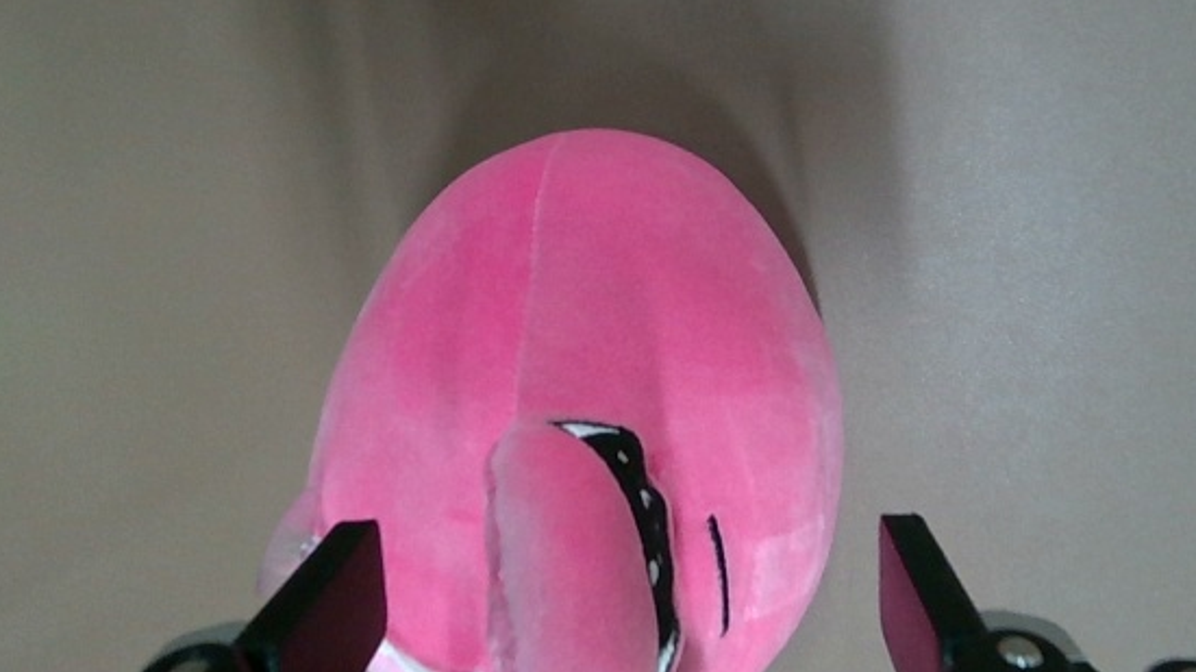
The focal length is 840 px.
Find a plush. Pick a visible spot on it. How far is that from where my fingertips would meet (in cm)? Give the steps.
Where the fingertips would meet: pixel (632, 531), depth: about 16.4 cm
Plush: pixel (599, 331), depth: about 18.9 cm
Ahead = object depth - fingertip depth = 18.9 - 16.4 = 2.5 cm
Right of the fingertips: about -0.9 cm
Down from the fingertips: about -3.6 cm
Distance = sqrt(ahead^2 + right^2 + down^2) = sqrt(2.5^2 + (-0.9)^2 + (-3.6)^2) = 4.5 cm
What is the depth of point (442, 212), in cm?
22.7
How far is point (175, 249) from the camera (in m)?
0.355
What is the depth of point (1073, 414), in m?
0.292
